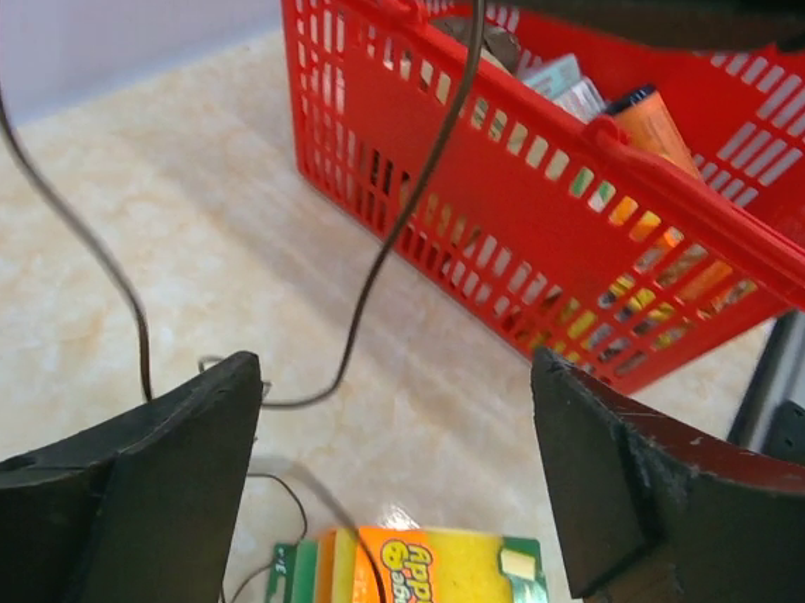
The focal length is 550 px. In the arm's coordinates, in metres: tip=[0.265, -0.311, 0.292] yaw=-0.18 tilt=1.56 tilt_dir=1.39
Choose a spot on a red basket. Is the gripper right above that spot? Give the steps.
Red basket: at (515, 232)
Spot straight below the gripper: (393, 363)
Offset right in the image ≈ 0.115 m
Offset up in the image ≈ 0.210 m
Image right, in the arm's axes = (cos(yaw), sin(yaw)) = (cos(-0.18), sin(-0.18)) = (0.984, -0.179)
Image up, in the arm's axes = (-sin(yaw), cos(yaw)) = (0.179, 0.984)
Move = offset right × image right + offset up × image up = 0.115 × (0.984, -0.179) + 0.210 × (0.179, 0.984) = (0.151, 0.186) m
Goal = tip + move = (0.265, -0.311) + (0.151, 0.186) = (0.416, -0.125) m
Distance to move = √(0.151² + 0.186²) = 0.240 m
Lined up (within 0.02 m)? 0.240 ≥ 0.02, so no
